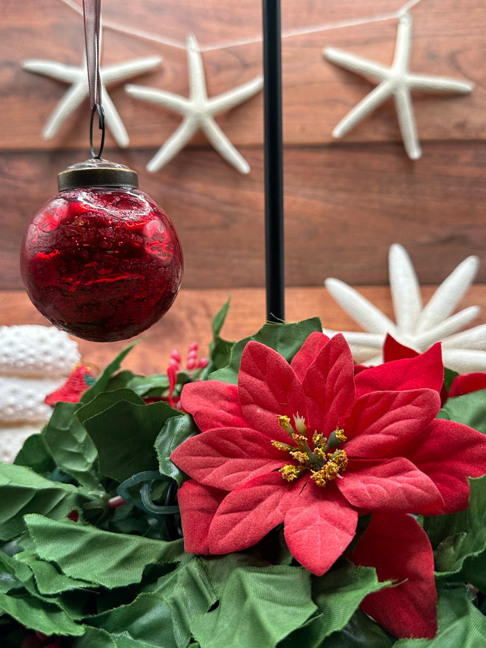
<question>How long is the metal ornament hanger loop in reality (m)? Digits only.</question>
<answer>0.021</answer>
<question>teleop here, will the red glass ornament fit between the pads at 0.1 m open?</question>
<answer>yes</answer>
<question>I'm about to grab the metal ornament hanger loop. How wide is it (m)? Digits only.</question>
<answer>0.006</answer>
